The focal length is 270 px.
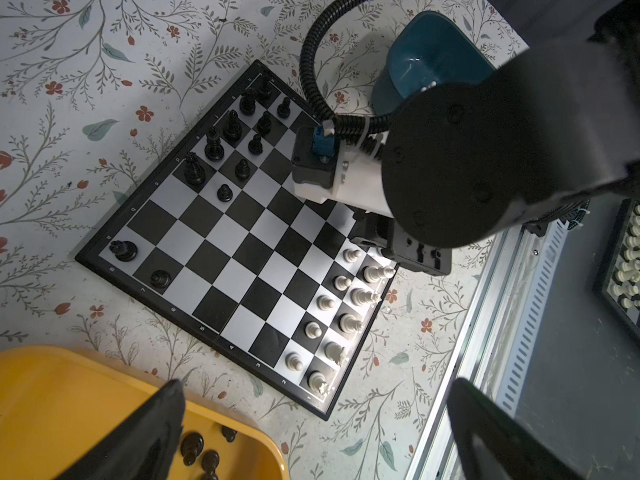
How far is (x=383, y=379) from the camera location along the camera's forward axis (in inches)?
13.06

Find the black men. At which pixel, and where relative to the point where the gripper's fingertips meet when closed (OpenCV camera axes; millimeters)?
(230, 128), offset (-97, -166, 202)

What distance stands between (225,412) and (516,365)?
408mm

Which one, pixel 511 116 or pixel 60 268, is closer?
pixel 511 116

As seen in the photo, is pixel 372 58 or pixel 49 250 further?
pixel 372 58

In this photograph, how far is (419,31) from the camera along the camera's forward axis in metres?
0.390

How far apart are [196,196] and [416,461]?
385 millimetres

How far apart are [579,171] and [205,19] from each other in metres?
0.412

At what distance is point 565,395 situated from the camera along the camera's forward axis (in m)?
0.424

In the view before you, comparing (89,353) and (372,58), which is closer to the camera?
(89,353)

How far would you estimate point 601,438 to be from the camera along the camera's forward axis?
0.434m

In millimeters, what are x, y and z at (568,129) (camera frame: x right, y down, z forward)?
(66, -27, 72)

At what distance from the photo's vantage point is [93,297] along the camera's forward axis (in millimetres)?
249

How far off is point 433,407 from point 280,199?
0.312 metres

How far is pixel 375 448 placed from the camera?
314mm

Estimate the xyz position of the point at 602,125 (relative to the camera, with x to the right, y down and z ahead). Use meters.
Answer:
(0.077, -0.029, 0.075)

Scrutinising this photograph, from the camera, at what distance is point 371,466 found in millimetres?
309

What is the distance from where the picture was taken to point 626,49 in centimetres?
10.0
